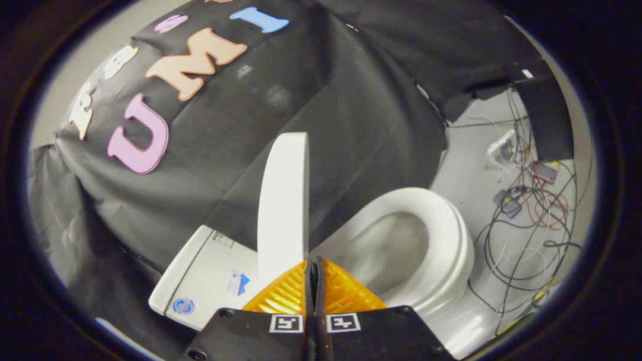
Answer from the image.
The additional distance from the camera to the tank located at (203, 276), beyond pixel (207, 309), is 6.7 centimeters.
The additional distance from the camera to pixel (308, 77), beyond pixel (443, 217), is 44.2 centimeters.
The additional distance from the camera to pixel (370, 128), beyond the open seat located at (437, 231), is 53.9 centimeters.
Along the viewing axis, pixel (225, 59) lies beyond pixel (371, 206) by 8.6 centimeters.
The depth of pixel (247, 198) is 66.5 centimeters.
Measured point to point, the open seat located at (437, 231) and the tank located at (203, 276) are 44.0 centimeters apart.
